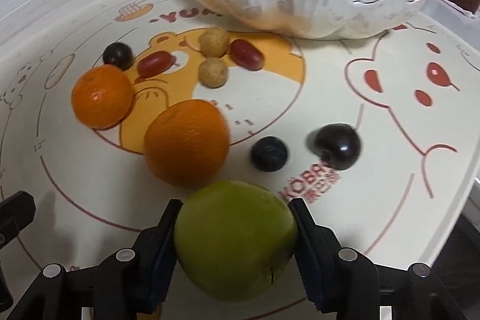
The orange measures 4.5 centimeters across.
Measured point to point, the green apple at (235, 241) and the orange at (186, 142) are 5.6 centimeters apart.
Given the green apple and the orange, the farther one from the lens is the orange.
